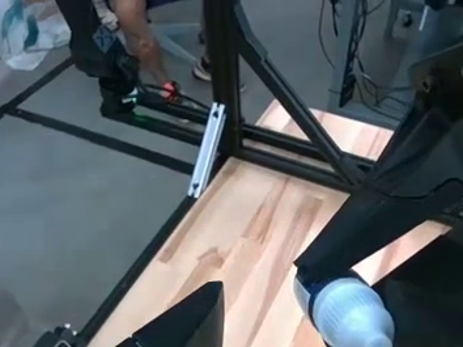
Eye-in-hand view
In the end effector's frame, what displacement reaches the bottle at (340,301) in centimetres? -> right 0.7cm, then up 0.1cm, then back 0.0cm
